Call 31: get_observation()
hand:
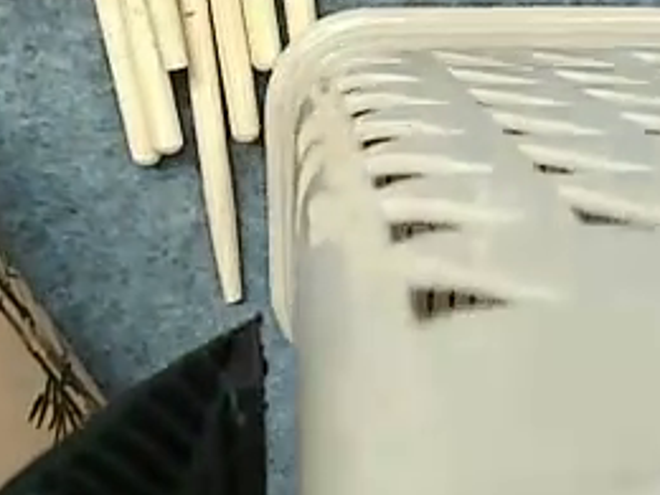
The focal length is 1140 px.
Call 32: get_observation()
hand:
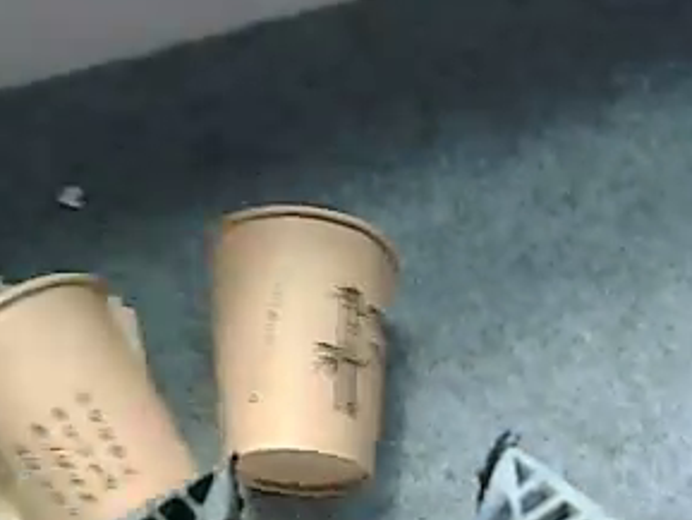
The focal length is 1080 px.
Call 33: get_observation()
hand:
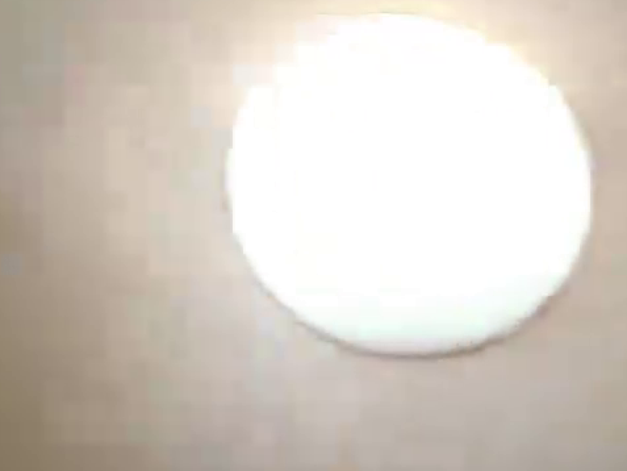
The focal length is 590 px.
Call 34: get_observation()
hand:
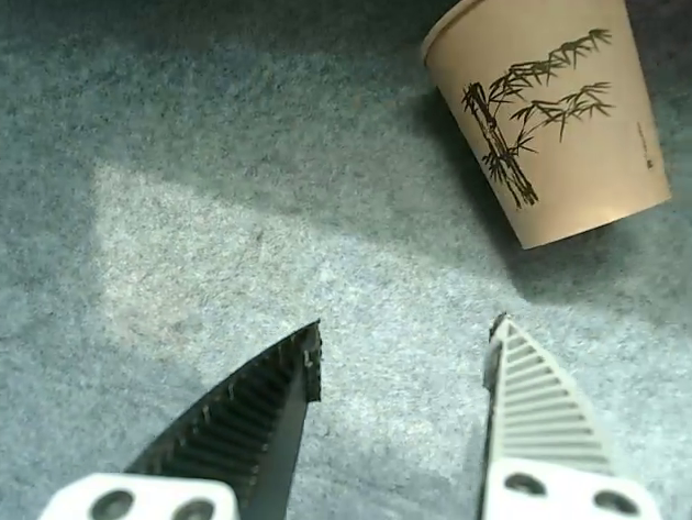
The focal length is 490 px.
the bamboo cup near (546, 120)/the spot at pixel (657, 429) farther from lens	the spot at pixel (657, 429)
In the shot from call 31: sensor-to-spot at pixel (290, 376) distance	23.7 cm
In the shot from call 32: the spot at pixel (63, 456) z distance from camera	35.4 cm
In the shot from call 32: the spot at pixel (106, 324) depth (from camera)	38.7 cm
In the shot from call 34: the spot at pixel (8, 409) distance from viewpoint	24.2 cm
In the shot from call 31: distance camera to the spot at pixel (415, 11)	20.9 cm
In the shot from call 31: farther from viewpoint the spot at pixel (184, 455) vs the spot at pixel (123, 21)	the spot at pixel (123, 21)
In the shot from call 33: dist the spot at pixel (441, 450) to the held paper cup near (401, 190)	3.7 cm
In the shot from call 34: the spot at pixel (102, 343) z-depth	24.0 cm
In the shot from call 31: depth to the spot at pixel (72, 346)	22.9 cm
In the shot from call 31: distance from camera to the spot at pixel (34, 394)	20.1 cm
